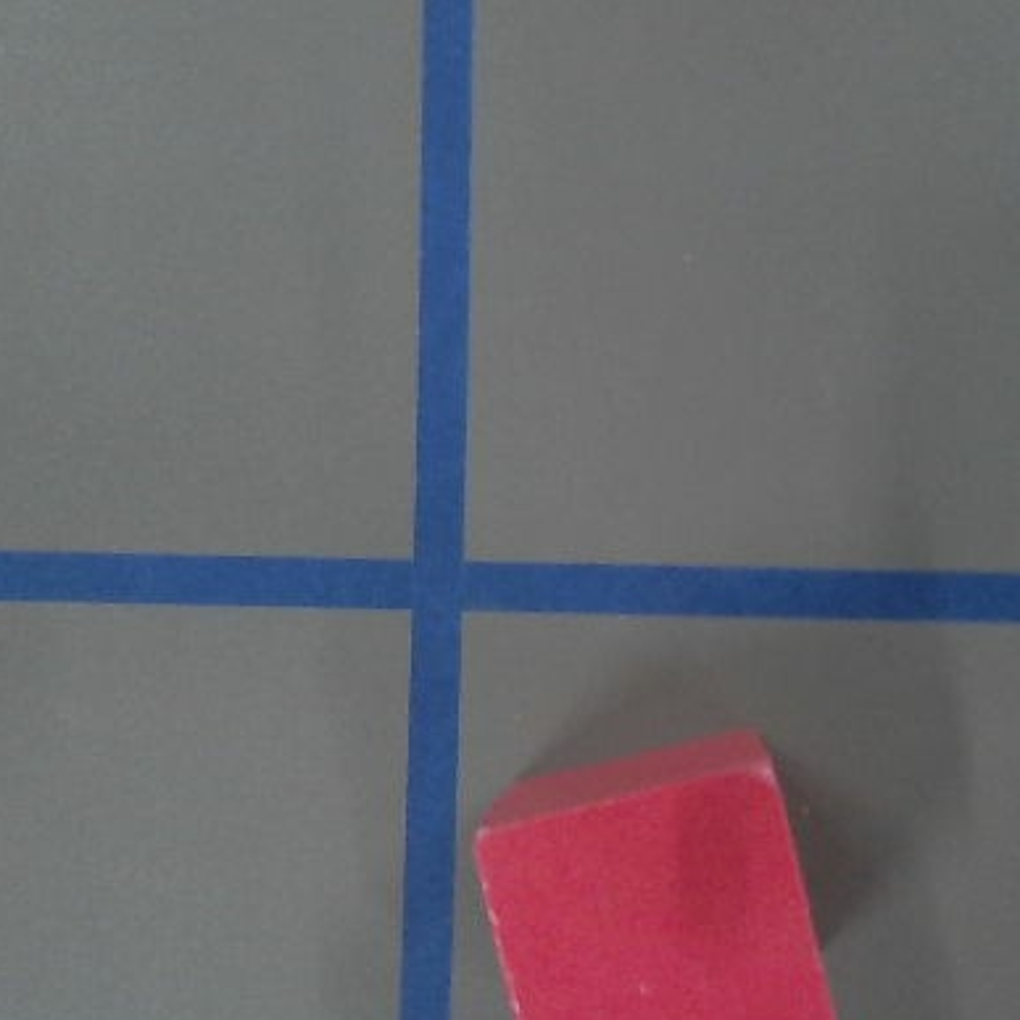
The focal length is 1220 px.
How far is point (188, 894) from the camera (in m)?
0.243
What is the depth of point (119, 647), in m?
0.243
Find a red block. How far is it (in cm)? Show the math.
Pixel: (641, 876)
Opposite edges: (505, 964), (805, 892)
Apparent size = √((805 - 505)² + (964 - 892)²) = 309 px
Actual size ≈ 4.8 cm
Distance from the camera = focal length · actual size / apparent size = 1220 · 4.8 / 309 = 19.0 cm
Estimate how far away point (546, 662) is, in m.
0.243
